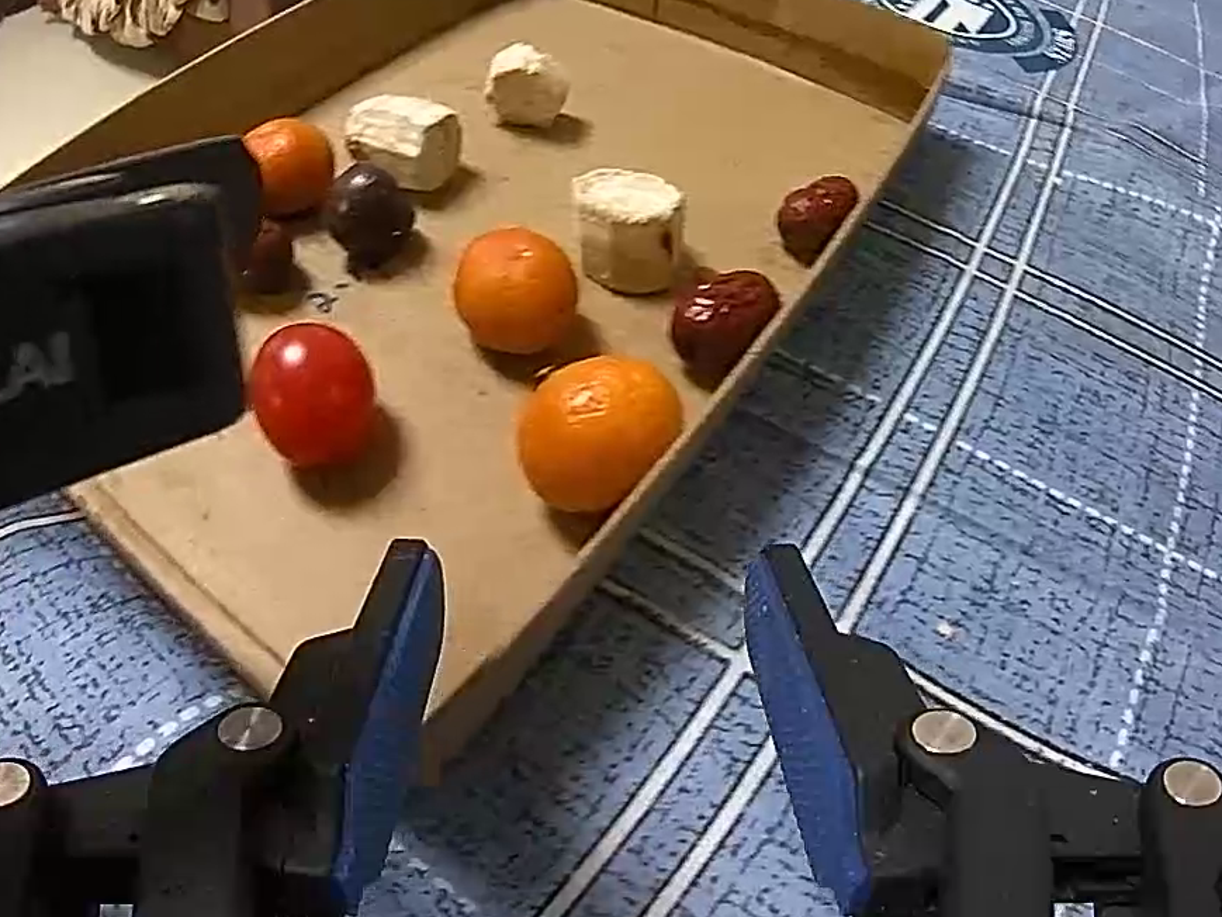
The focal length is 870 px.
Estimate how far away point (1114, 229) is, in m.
0.27
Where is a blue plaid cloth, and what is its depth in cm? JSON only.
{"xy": [1128, 432], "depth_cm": 20.6}
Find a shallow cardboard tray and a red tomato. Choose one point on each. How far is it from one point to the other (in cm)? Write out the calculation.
Shallow cardboard tray: pixel (722, 76), depth ≈ 32.3 cm
Red tomato: pixel (307, 380), depth ≈ 17.5 cm
Difference in the image plane ≈ 15.7 cm
Depth difference = 32.3 - 17.5 = 14.8 cm
Straight-line distance = √(difference in the image plane² + depth difference²) = √(15.7² + 14.8²) = 21.6 cm
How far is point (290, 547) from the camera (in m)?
0.17
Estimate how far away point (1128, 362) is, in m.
0.23
